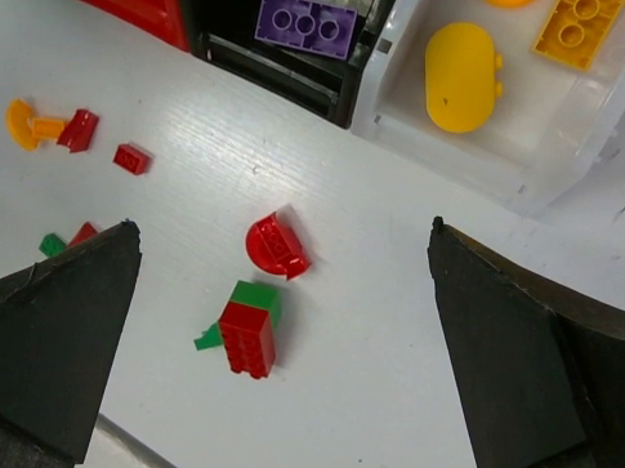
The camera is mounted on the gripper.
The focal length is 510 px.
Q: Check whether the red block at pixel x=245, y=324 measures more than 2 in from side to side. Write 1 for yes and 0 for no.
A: 0
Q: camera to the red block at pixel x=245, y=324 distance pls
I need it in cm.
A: Close to 35.1 cm.
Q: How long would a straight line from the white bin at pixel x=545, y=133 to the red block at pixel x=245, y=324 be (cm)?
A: Somewhere around 23.4 cm.
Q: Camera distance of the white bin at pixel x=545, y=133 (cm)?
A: The camera is 31.4 cm from the white bin at pixel x=545, y=133.
